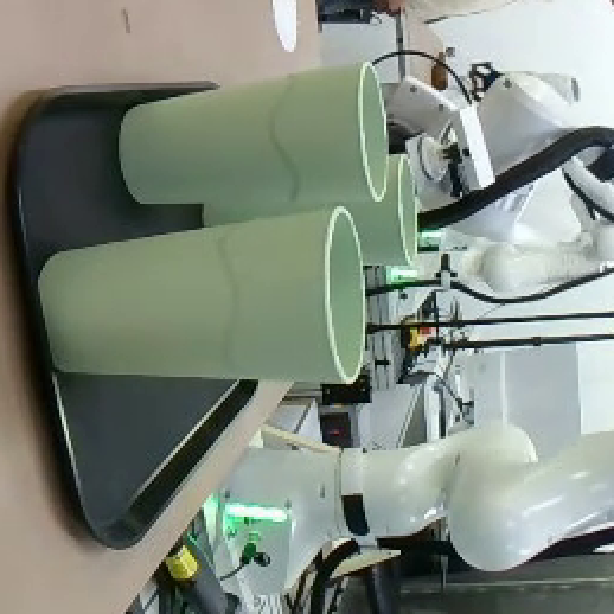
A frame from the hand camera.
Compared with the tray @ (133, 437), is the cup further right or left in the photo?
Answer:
right
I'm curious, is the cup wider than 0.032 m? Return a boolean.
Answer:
true
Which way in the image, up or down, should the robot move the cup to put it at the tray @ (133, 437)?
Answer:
down
